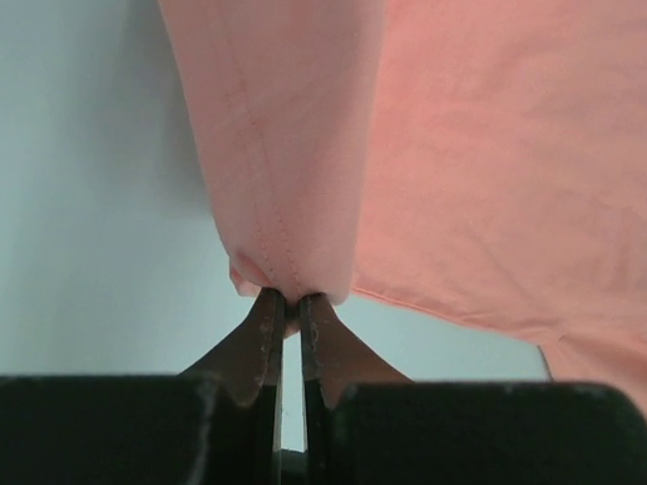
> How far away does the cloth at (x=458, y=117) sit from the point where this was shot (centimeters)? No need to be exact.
About 28 cm
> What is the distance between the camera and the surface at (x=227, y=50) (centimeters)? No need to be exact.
About 21 cm
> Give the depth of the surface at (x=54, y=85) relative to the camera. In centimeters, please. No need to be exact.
About 23 cm
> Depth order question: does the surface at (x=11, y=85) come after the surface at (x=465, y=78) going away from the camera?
No
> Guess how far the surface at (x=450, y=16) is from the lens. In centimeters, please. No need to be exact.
About 26 cm
